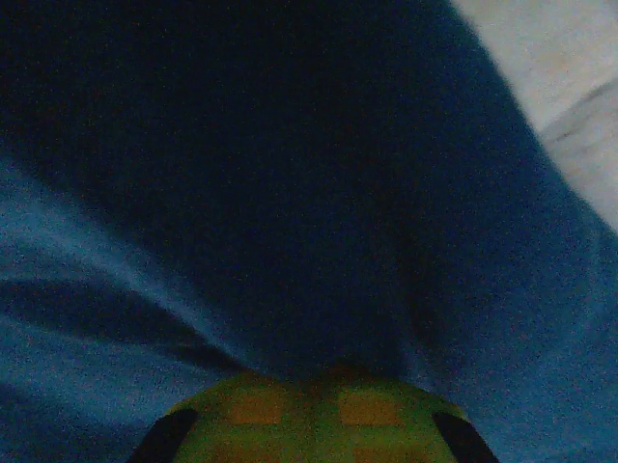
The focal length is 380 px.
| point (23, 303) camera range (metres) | 0.073 |
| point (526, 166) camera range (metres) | 0.056 |
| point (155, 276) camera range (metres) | 0.066 |
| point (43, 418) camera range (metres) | 0.099 |
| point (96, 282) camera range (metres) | 0.072 |
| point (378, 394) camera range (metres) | 0.070 |
